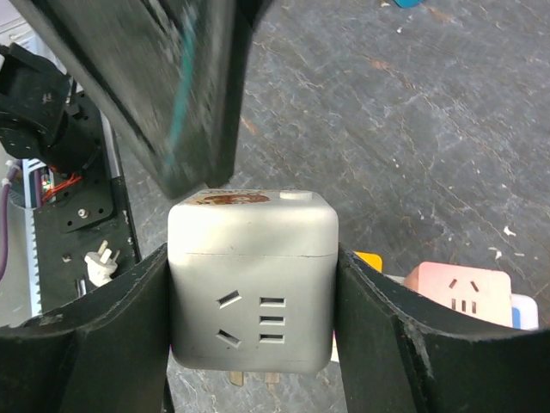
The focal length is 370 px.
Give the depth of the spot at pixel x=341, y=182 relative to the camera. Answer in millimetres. 396
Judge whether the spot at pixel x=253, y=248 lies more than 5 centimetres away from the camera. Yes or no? yes
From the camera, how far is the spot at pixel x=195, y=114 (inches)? 3.4
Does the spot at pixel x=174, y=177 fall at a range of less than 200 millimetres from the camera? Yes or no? yes
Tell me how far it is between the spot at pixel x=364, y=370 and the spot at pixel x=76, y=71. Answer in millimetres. 103
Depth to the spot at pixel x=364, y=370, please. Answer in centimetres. 10.2
